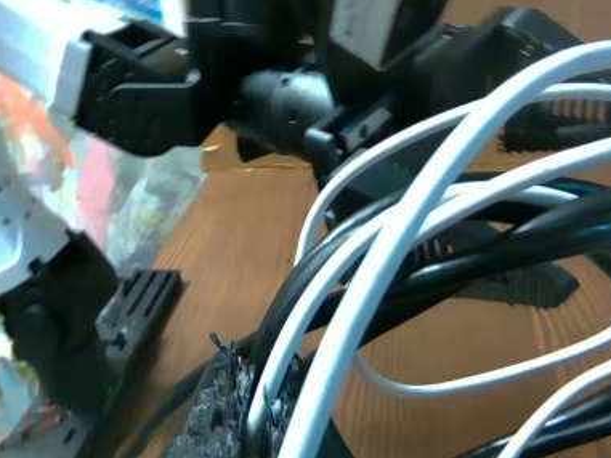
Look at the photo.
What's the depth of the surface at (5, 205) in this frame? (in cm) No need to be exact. 36 cm.
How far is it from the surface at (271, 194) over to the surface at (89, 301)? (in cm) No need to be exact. 47 cm.
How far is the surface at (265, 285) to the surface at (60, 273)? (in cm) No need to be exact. 29 cm.
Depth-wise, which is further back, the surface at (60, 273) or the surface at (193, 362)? The surface at (193, 362).
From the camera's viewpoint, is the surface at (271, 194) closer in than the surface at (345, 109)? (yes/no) No.
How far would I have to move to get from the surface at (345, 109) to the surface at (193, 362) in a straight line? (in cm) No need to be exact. 38 cm.
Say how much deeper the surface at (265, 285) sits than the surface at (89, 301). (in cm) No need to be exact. 22 cm.
